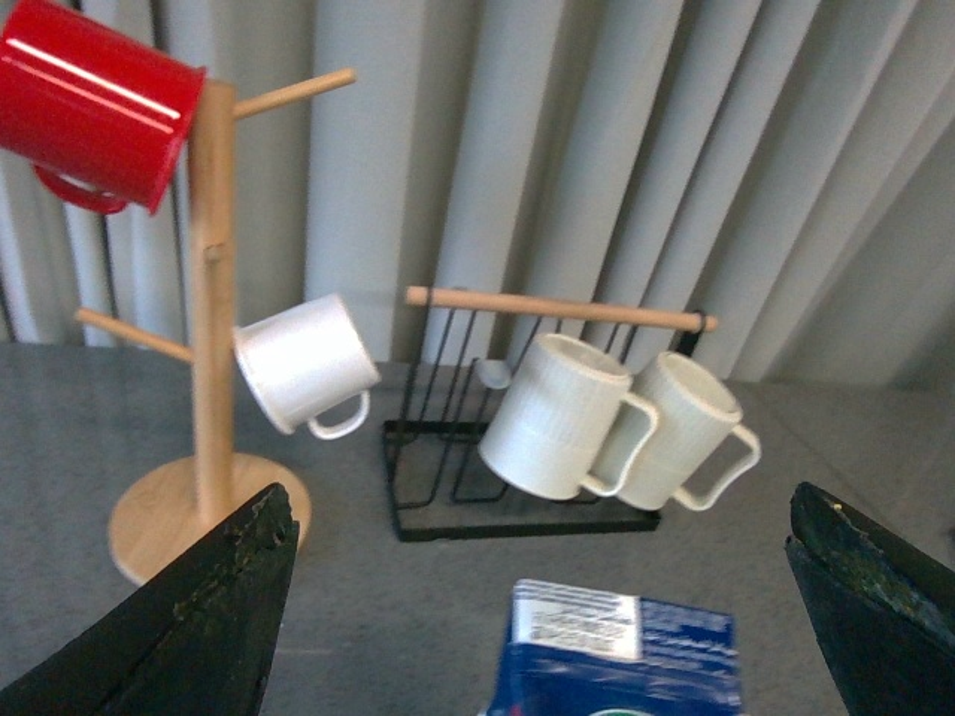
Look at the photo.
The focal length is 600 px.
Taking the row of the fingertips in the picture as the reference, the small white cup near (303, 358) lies above it.
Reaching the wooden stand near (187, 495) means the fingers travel 21.2 centimeters left, 21.6 centimeters down and 23.7 centimeters forward.
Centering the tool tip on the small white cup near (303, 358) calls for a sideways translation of 10.8 centimeters left.
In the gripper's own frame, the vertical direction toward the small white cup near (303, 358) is down.
